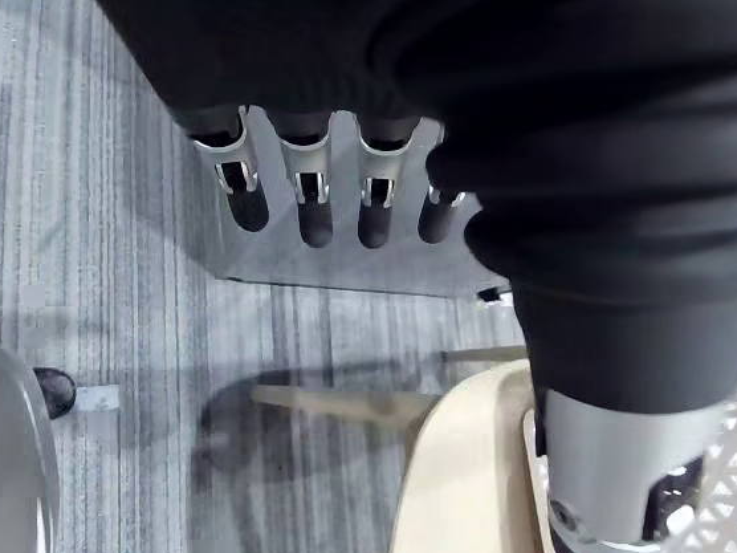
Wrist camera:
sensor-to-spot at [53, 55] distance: 0.601 meters
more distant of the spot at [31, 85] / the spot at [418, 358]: the spot at [418, 358]
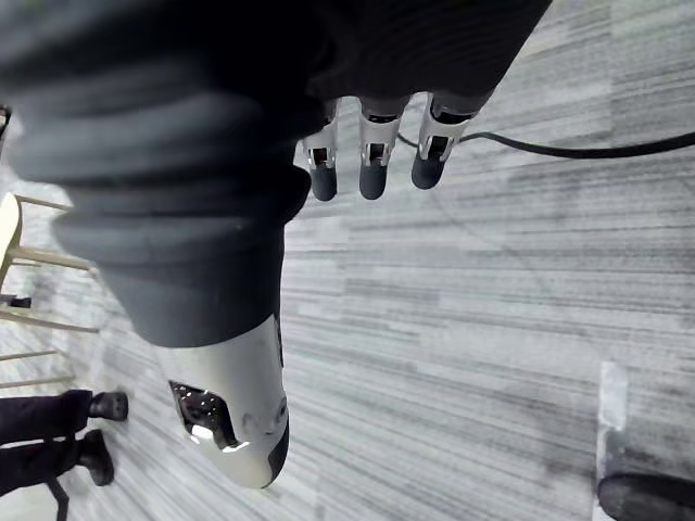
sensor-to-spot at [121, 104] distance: 0.042 meters
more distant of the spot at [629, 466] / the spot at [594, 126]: the spot at [594, 126]
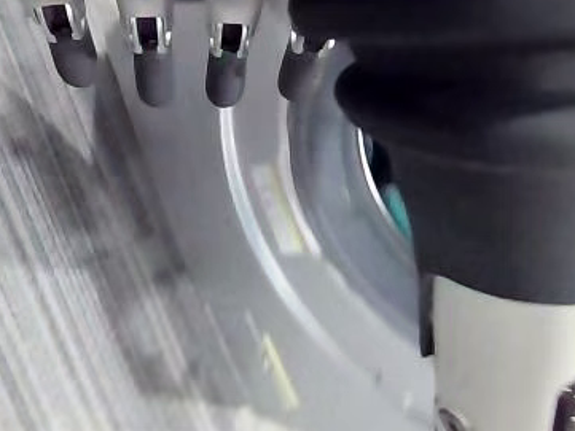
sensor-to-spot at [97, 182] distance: 0.643 meters
